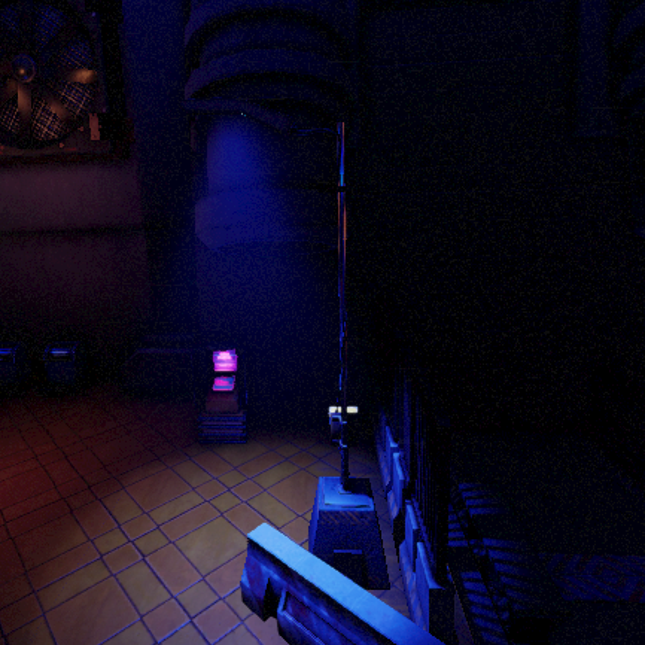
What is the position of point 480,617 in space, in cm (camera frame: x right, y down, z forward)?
(181, 344, 618)

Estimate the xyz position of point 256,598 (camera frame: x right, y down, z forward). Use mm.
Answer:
(-833, 3283, 6022)

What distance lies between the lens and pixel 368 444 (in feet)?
32.3

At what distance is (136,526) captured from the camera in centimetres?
751

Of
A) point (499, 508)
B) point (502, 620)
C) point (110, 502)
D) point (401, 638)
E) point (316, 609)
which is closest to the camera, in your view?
point (401, 638)

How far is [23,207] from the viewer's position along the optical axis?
11896 mm

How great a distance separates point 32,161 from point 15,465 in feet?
23.3

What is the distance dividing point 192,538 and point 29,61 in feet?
35.6

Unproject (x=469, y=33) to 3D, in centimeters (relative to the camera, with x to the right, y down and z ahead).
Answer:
(281, -561, 903)

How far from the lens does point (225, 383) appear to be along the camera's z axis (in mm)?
9918

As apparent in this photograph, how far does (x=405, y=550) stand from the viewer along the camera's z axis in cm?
667

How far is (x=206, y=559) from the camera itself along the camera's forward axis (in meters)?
6.93

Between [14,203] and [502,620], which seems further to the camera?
[14,203]

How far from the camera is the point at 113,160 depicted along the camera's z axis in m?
11.6

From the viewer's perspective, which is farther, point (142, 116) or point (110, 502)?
point (142, 116)

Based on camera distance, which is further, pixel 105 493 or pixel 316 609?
pixel 105 493

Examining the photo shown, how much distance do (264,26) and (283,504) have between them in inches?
295

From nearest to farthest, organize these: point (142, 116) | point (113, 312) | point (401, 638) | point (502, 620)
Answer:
point (401, 638) → point (502, 620) → point (142, 116) → point (113, 312)

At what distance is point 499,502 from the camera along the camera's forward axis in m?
7.36

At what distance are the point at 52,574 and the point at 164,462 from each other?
2.77 meters

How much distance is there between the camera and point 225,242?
7.13 meters

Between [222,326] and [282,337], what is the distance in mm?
1310

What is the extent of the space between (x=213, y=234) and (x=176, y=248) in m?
6.42
